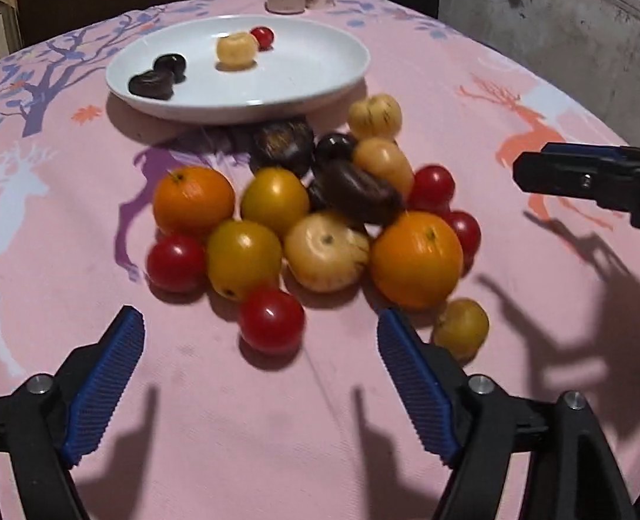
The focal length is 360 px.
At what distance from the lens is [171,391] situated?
140 millimetres

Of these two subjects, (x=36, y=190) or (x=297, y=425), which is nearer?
(x=297, y=425)

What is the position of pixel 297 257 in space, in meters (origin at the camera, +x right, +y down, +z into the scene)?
(-0.011, -0.001, 0.167)

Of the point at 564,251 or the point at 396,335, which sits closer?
the point at 396,335

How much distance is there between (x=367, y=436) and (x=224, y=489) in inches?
2.42

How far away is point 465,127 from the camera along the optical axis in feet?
0.97

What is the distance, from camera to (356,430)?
0.14m

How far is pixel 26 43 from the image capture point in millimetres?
786

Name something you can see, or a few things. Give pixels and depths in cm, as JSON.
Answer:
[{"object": "white plate", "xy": [312, 79], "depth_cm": 31.8}]

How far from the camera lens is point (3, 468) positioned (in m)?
0.09

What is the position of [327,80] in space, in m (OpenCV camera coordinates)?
(0.011, -0.171, 0.316)

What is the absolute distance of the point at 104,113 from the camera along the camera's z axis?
0.27 meters

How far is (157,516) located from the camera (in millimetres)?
105

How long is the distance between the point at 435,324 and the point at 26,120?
0.40 m

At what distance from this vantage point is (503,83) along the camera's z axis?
1.229 ft

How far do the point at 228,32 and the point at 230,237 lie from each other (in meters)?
0.35

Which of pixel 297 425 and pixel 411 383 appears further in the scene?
pixel 297 425

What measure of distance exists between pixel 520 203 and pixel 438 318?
5.12 inches
